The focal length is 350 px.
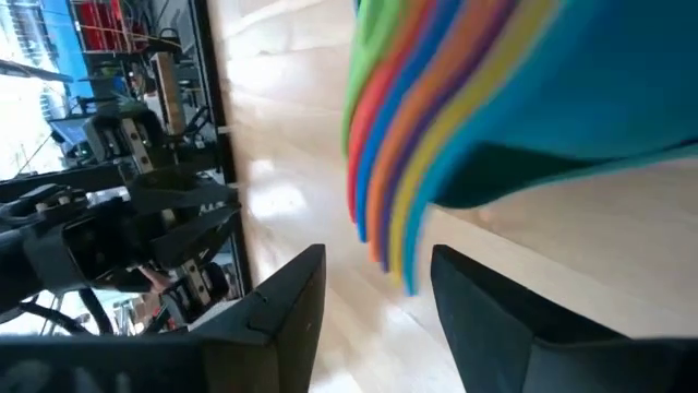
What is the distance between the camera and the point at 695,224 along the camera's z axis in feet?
0.353

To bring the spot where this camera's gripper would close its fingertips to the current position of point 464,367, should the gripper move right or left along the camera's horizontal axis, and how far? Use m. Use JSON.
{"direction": "right", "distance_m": 0.017}

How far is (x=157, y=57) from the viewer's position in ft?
5.437

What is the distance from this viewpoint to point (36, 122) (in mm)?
3836

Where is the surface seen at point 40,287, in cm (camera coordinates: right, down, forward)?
(-23.7, 7.1, 27.0)

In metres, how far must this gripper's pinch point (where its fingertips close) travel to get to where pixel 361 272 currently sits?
0.214

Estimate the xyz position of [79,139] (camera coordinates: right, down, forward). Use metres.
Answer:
(-1.699, -0.356, 2.211)

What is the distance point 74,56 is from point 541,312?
17.352ft

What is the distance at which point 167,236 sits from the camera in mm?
285

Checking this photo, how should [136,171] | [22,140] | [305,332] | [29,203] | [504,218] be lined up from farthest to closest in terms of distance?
[22,140]
[29,203]
[136,171]
[504,218]
[305,332]

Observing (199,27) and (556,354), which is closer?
(556,354)

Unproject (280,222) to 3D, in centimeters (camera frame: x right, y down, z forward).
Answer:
(-9.4, 3.7, 49.9)

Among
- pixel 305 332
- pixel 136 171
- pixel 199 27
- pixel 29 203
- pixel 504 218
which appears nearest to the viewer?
pixel 305 332

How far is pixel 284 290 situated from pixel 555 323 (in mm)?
48

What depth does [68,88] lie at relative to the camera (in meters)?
3.965

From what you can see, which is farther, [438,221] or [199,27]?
[199,27]

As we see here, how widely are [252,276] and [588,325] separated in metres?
0.761

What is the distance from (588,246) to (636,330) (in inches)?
1.31

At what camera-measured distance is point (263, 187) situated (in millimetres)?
528

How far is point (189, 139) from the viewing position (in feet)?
2.206

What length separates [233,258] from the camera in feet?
2.465

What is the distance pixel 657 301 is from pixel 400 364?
0.208 meters

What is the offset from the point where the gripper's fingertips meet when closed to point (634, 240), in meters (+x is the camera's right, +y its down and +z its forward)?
(0.090, -0.003, 0.014)

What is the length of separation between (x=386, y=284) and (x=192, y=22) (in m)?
0.599

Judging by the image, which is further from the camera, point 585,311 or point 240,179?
point 240,179

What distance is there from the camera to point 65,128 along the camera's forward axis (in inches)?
94.39

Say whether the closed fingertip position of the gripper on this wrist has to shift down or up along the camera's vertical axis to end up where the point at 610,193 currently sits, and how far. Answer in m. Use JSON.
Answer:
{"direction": "up", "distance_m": 0.019}
